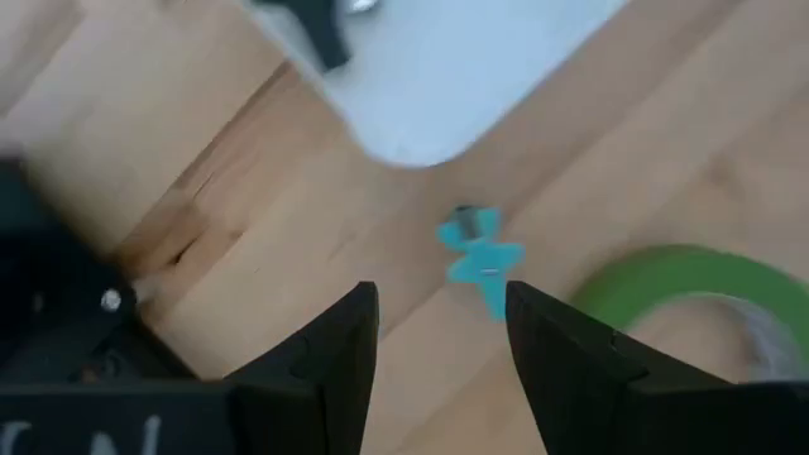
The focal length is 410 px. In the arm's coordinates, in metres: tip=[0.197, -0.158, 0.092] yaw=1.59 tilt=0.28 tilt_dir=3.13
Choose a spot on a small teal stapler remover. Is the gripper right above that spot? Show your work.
Small teal stapler remover: pixel (478, 253)
Where the gripper would land: (426, 254)
Gap right in the image ~ 0.026 m
Gap up in the image ~ 0.002 m
Image right, in the arm's axes = (cos(yaw), sin(yaw)) = (cos(1.59), sin(1.59)) = (-0.019, 1.000)
Image up, in the arm's axes = (-sin(yaw), cos(yaw)) = (-1.000, -0.019)
Move = gap right * image right + gap up * image up = 0.026 * (-0.019, 1.000) + 0.002 * (-1.000, -0.019) = (-0.002, 0.026) m
Goal = tip + move = (0.197, -0.158) + (-0.002, 0.026) = (0.195, -0.132) m
Length of the move = sqrt((-0.002)**2 + 0.026**2) = 0.026 m
Lined up (within 0.02 m)? 0.026 >= 0.02, so no
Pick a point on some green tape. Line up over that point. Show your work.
Green tape: pixel (689, 291)
Where the gripper would land: (426, 254)
Gap right in the image ~ 0.121 m
Gap up in the image ~ -0.014 m
Image right, in the arm's axes = (cos(yaw), sin(yaw)) = (cos(1.59), sin(1.59)) = (-0.019, 1.000)
Image up, in the arm's axes = (-sin(yaw), cos(yaw)) = (-1.000, -0.019)
Move = gap right * image right + gap up * image up = 0.121 * (-0.019, 1.000) + (-0.014) * (-1.000, -0.019) = (0.012, 0.121) m
Goal = tip + move = (0.197, -0.158) + (0.012, 0.121) = (0.209, -0.037) m
Length of the move = sqrt(0.012**2 + 0.121**2) = 0.122 m
Lined up before the move (within 0.02 m)? 0.122 >= 0.02, so no
